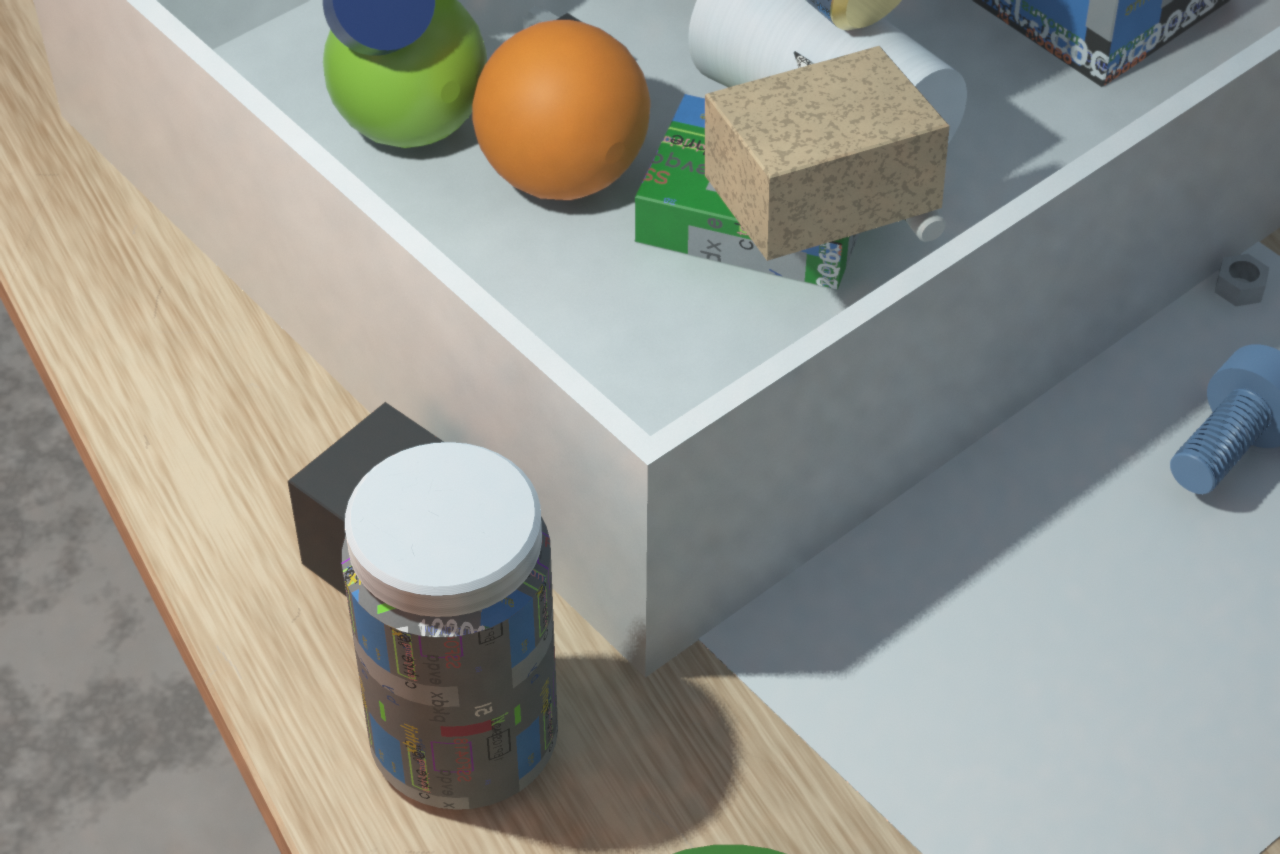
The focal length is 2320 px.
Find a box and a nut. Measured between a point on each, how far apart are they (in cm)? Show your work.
Box: at (825, 151), depth ≈ 84.8 cm
Nut: at (1243, 271), depth ≈ 97.1 cm
Difference across the image ≈ 18.8 cm
Depth difference = 97.1 - 84.8 = 12.3 cm
Distance = √(difference across the image² + depth difference²) = √(18.8² + 12.3²) = 22.5 cm
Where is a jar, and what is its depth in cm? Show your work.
Position in the image: (452, 623)
Edges: (352, 630), (553, 621)
Apparent size = √((553 - 352)² + (630 - 621)²) = 201 px
Real size ≈ 6.5 cm
Depth = focal length × real size / apparent size = 2320 × 6.5 / 201 = 75.0 cm
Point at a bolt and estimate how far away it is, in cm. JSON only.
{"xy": [1233, 418], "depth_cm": 88.6}
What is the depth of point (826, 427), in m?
0.821
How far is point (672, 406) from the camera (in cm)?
92.3
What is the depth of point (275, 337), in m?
0.951
